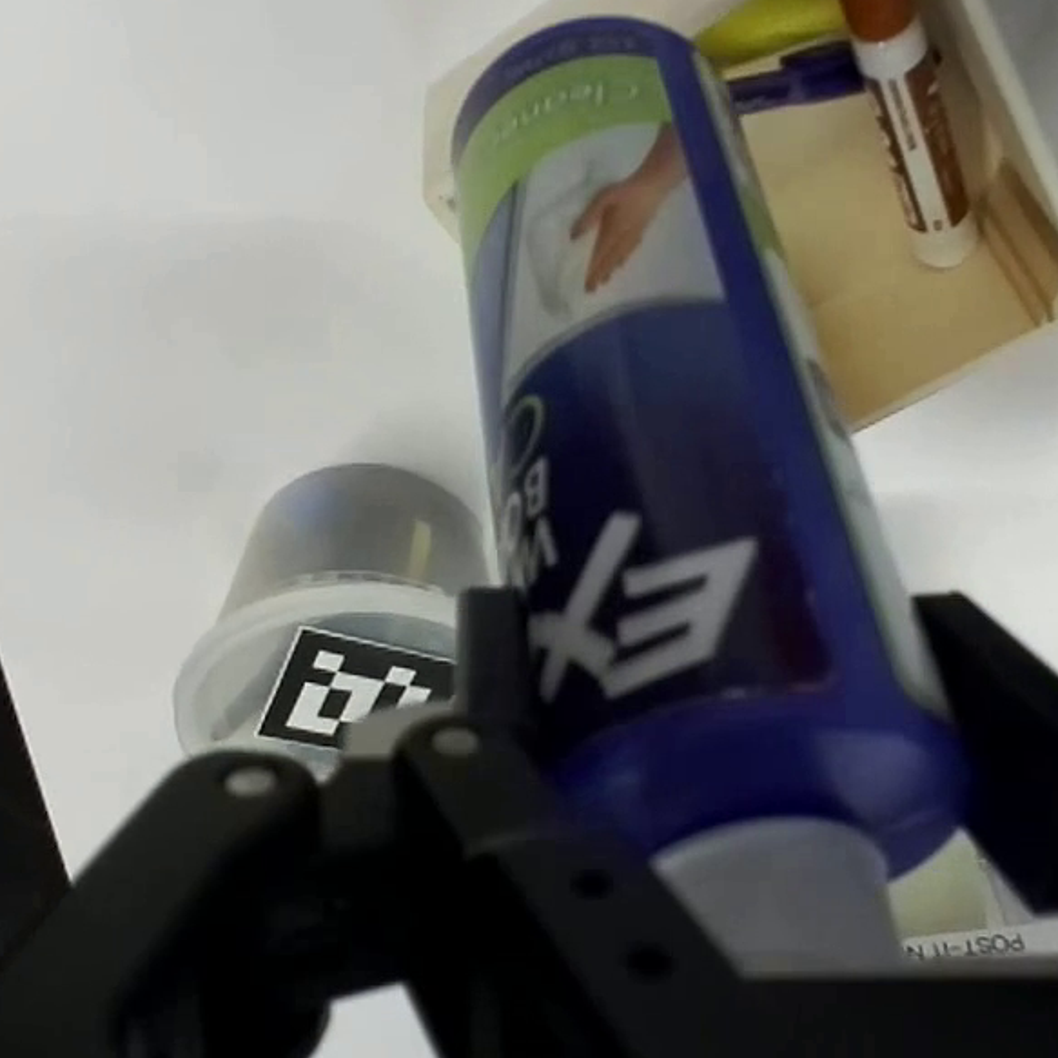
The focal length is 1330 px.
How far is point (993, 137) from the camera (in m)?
0.33
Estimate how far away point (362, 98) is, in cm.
37.1
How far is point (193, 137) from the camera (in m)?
0.38
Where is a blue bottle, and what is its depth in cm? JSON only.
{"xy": [737, 728], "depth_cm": 13.3}
